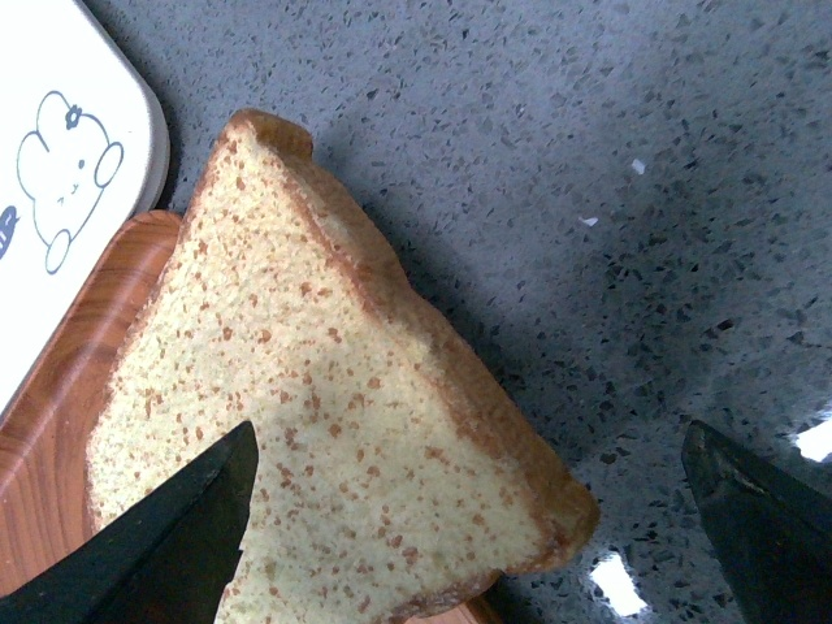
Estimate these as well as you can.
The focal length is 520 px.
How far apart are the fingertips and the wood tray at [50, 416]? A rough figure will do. I estimate 19 centimeters.
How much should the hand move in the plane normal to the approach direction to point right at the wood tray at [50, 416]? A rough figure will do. Go 16 centimeters left and 7 centimeters down.
